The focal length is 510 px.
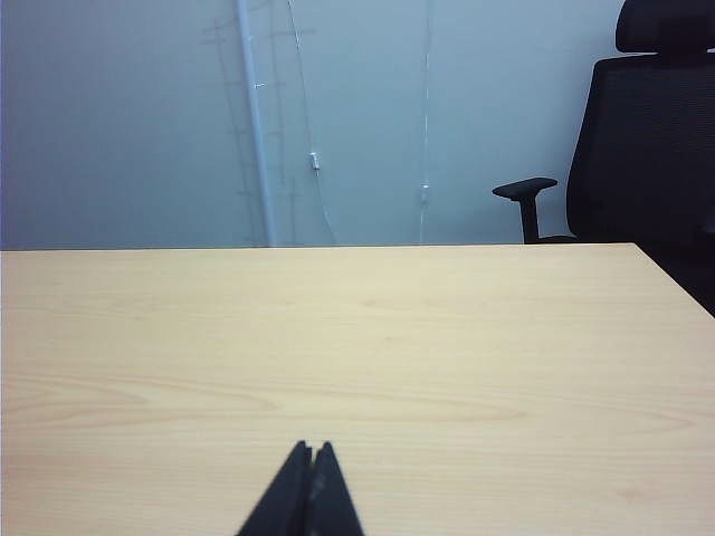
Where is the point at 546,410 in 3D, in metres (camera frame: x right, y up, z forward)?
(0.141, -0.111, 0.393)

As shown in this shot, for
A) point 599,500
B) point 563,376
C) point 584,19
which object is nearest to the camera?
point 599,500

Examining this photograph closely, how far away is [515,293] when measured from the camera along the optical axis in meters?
0.588

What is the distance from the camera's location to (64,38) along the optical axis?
1714 millimetres

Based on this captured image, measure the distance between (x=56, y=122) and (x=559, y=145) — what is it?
1.810 metres

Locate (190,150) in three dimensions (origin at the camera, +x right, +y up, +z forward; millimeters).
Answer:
(-638, 428, 1874)

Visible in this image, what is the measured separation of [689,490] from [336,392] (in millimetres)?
254

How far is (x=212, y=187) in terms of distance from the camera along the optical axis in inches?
75.97

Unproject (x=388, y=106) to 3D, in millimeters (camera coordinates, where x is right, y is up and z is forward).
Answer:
(86, 563, 1792)

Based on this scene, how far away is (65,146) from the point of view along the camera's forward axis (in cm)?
187.3

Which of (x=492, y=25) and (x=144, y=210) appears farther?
(x=144, y=210)

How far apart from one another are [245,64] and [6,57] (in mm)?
828

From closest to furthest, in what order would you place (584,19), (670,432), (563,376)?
(670,432), (563,376), (584,19)

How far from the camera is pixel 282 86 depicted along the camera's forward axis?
1.773 m

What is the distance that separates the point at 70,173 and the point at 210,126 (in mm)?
571

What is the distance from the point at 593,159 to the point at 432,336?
4.908ft

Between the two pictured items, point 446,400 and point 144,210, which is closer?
point 446,400

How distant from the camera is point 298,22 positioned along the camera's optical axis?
1.689 meters

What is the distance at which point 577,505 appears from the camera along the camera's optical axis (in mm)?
310

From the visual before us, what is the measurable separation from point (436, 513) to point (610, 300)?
1.155 feet

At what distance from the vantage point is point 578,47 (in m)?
1.696

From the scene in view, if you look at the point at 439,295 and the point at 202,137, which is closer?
the point at 439,295

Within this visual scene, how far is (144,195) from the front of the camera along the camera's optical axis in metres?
1.945
